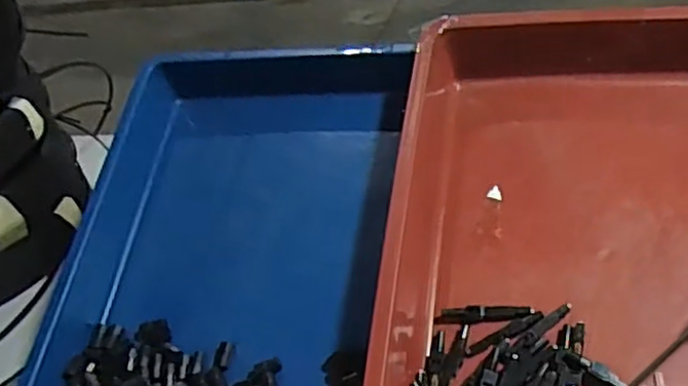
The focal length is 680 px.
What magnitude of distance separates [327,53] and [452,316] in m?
0.239

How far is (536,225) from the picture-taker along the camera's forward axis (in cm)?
45.2

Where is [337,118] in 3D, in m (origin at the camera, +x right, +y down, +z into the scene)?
(-0.002, -0.057, 0.547)

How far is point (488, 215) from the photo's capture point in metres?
0.465

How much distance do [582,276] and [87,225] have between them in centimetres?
34.2

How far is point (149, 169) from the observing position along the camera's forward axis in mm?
554

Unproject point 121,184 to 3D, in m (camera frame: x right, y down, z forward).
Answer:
(-0.158, -0.004, 0.535)

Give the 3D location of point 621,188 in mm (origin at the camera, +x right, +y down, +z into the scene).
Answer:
(193, -4, 451)

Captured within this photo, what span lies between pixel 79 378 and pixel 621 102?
0.422 m

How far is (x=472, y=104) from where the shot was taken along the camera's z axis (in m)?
0.521

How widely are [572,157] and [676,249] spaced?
0.100 m

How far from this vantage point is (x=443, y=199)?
474mm

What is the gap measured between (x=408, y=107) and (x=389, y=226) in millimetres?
97

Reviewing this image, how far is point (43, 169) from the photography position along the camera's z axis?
2.056ft

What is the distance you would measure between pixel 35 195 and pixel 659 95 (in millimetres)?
508

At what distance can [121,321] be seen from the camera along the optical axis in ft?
1.617

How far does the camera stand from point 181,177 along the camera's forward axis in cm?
54.9

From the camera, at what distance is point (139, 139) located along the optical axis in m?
0.554
